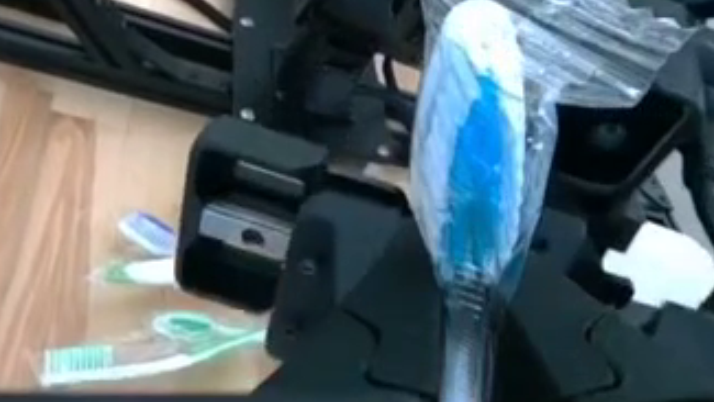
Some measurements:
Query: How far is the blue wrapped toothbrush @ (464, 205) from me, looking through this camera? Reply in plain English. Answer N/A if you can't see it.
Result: The depth is 8.5 centimeters.
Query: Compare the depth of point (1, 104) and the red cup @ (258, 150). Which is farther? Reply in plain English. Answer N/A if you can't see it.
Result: N/A
